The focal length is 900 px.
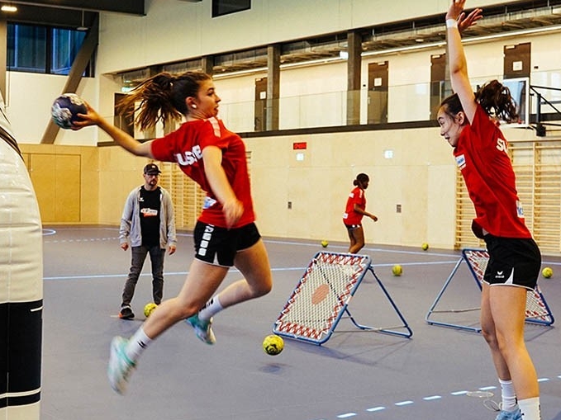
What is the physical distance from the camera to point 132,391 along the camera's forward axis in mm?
6926

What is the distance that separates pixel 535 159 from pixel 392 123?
4.87 metres

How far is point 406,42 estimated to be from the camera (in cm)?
2928

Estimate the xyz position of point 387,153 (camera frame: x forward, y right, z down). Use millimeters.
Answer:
(26086, 3130, -1661)

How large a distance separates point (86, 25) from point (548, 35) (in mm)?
20926

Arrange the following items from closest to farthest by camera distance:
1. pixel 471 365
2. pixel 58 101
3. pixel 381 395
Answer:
pixel 58 101, pixel 381 395, pixel 471 365

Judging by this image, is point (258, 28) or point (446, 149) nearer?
point (446, 149)

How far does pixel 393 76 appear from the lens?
31.2 m

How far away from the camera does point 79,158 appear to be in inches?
1525

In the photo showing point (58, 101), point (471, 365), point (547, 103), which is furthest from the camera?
point (547, 103)

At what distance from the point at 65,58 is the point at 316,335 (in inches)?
1276

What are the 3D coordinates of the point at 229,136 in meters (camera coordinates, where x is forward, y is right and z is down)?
(5.34, -0.30, -0.44)

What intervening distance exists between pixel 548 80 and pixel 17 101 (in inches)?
924

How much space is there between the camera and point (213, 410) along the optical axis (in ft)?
20.8

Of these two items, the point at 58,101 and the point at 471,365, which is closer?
the point at 58,101

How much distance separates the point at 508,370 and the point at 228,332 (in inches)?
201

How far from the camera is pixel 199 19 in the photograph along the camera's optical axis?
3402 cm

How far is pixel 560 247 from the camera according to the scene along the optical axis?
22059 millimetres

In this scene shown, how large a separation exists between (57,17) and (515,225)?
35820 millimetres

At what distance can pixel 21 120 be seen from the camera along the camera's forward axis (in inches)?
1475

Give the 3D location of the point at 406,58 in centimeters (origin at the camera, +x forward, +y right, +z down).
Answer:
(3051, 430, -515)

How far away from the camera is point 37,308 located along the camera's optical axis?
2696mm

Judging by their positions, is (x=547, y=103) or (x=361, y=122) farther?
(x=361, y=122)
